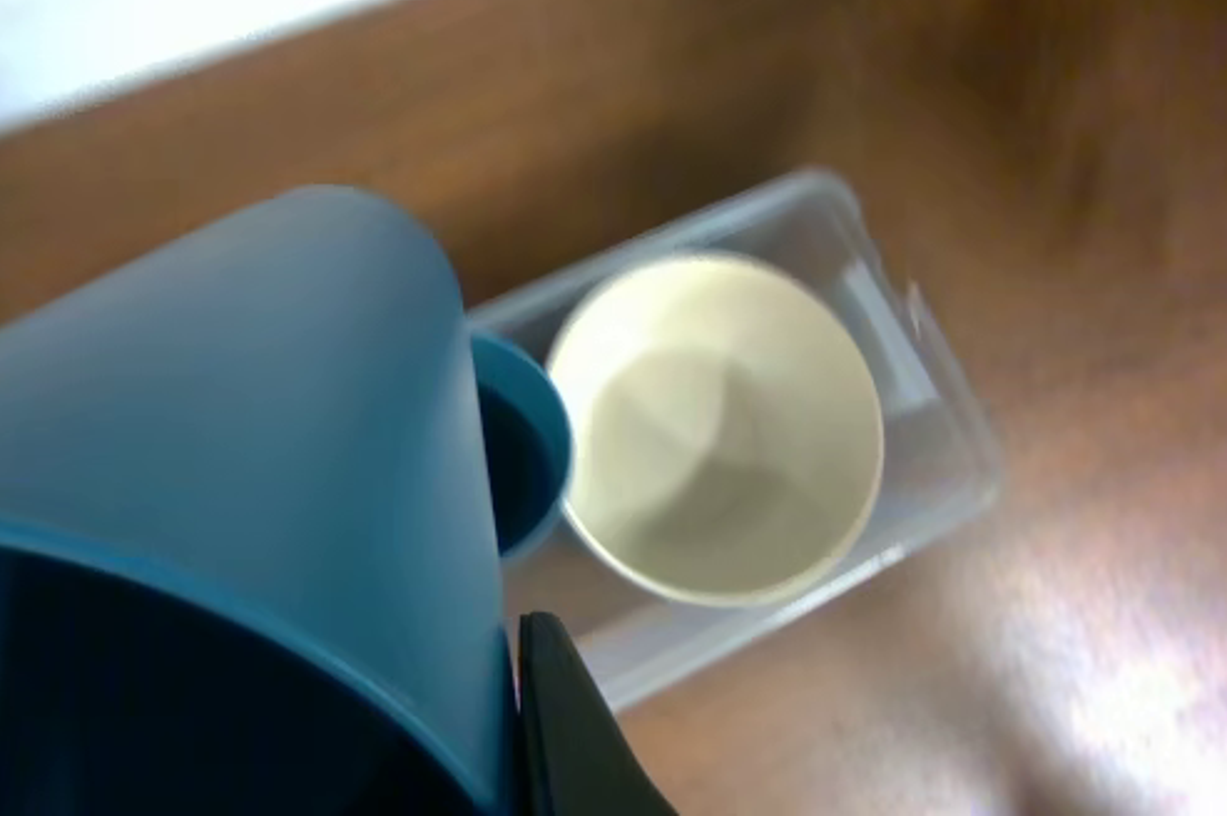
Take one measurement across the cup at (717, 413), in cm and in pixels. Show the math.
Actual span ≈ 16.9 cm
Endpoints: (697, 254), (742, 604)
Span in the image = √((742 - 697)² + (604 - 254)²) = 353 px
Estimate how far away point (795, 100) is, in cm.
53.9
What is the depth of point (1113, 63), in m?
0.565
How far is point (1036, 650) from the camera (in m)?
0.471
